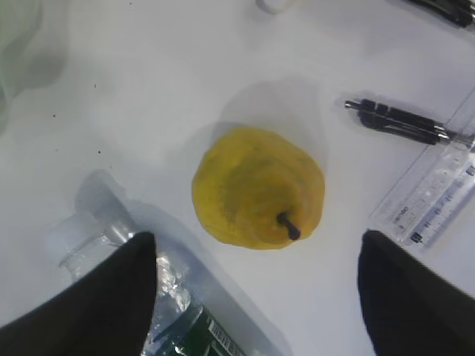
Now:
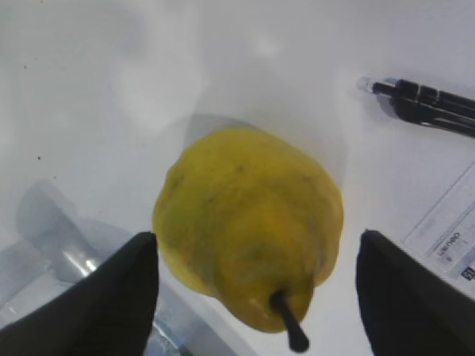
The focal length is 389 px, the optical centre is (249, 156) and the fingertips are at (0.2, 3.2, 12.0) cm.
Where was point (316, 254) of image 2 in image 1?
[306, 202]
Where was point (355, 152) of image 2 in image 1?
[334, 149]
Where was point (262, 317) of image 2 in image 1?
[272, 229]
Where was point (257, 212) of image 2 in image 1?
[268, 170]
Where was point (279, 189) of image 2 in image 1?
[282, 161]
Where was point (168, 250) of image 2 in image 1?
[206, 204]
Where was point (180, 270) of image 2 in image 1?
[213, 218]
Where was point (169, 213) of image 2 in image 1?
[207, 179]
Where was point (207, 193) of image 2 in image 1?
[234, 163]
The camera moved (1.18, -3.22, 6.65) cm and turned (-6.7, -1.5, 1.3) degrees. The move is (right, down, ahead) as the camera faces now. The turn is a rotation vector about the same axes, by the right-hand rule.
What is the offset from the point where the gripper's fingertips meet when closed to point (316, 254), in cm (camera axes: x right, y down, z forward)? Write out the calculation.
Same point in image 1: (306, 202)
Lens distortion: small
Corrected for the turn = (306, 202) rotated by (6.7, 1.5, -1.3) degrees = (317, 155)
Shift in y = 155 - 254 = -99 px
Pixels from centre = 155 - 156 = -1 px
Depth = (focal length · move down - pixels from centre · move ahead) / shift = (389 · (-3.22) - (-1) · 6.65) / (-99) = (-1252.58 - (-6.65)) / (-99) = -1245.93 / (-99) = 12.6 cm
Right of the camera = (x - centre x) · depth / focal length = (316 - 249) · 12.6 / 389 = 2.2 cm
Down from the camera = (y - centre y) · depth / focal length = (254 - 156) · 12.6 / 389 = 3.2 cm
From the fingertips = (right, down, depth) - fingertips = (2.2, 3.2, 12.6) - (0.2, 3.2, 12.0) = (2.0, 0.0, 0.6) cm
Would the fingertips close on that exact spot? yes
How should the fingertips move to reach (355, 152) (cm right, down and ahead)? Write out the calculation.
Same point in image 1: (334, 149)
Lens distortion: small
Corrected for the turn = (334, 149) rotated by (6.7, 1.5, -1.3) degrees = (345, 101)
Shift in y = 101 - 152 = -51 px
Pixels from centre = 101 - 156 = -55 px
Depth = (focal length · move down - pixels from centre · move ahead) / shift = (389 · (-3.22) - (-55) · 6.65) / (-51) = (-1252.58 - (-365.75)) / (-51) = -886.83 / (-51) = 17.4 cm
Right of the camera = (x - centre x) · depth / focal length = (355 - 249) · 17.4 / 389 = 4.7 cm
Down from the camera = (y - centre y) · depth / focal length = (152 - 156) · 17.4 / 389 = -0.2 cm
From the fingertips = (right, down, depth) - fingertips = (4.7, -0.2, 17.4) - (0.2, 3.2, 12.0) = (4.5, -3.4, 5.4) cm
Would the fingertips close on that exact spot? no
